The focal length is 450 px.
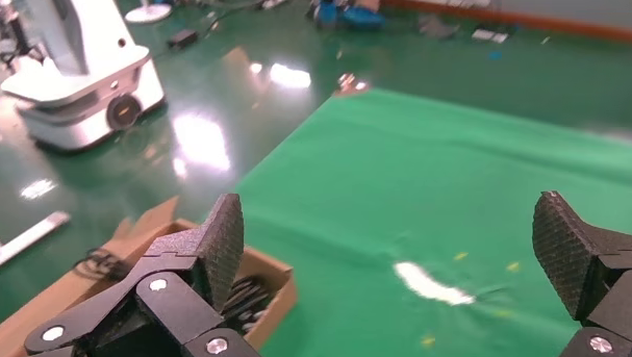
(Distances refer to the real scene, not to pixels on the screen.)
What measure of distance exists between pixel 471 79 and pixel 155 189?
166.0cm

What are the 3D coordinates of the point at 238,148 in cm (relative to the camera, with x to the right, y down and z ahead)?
(-33.8, -13.5, 208.0)

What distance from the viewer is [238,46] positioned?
294.5 cm

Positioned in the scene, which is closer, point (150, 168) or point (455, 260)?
point (455, 260)

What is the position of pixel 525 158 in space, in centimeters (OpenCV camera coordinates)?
(31.9, -3.0, 66.0)

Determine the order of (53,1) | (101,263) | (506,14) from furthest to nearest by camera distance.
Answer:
(506,14) → (53,1) → (101,263)

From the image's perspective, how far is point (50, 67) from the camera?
2.117 metres

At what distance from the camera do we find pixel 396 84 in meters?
2.414

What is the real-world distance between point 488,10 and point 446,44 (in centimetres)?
51.7

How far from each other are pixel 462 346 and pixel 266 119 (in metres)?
1.901

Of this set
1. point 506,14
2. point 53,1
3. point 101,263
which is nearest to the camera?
point 101,263

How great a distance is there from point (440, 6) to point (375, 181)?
2.889 meters

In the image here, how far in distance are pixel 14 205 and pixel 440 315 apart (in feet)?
6.373

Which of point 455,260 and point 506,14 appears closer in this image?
point 455,260

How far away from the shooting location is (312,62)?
2697mm

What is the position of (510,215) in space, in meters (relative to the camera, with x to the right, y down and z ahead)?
(0.257, 0.049, 0.574)

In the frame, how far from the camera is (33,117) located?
81.32 inches

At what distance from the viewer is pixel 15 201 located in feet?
6.285

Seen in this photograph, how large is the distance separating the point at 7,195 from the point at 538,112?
2342mm

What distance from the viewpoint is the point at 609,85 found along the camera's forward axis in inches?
87.23

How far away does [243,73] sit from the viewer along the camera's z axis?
104.18 inches

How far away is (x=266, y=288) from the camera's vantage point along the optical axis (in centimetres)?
51.9
